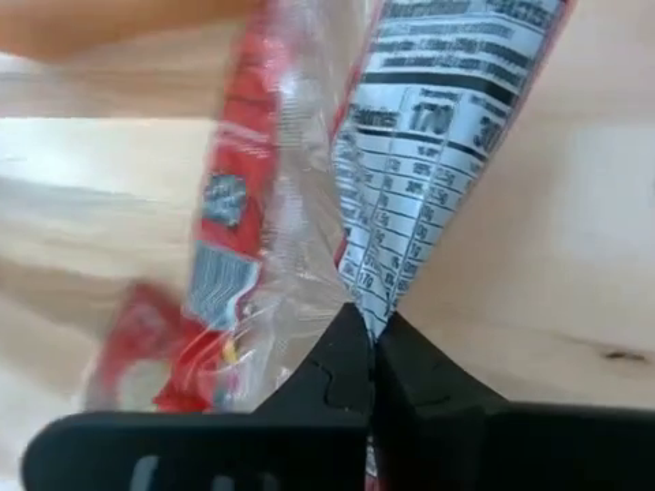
Point (53, 176) has a depth from the camera of 30.6 cm.
Straight-line distance, point (53, 176) to point (53, 454): 32.9 cm.
The Euclidean distance from point (516, 218) to point (4, 77) measures 39.6 cm.
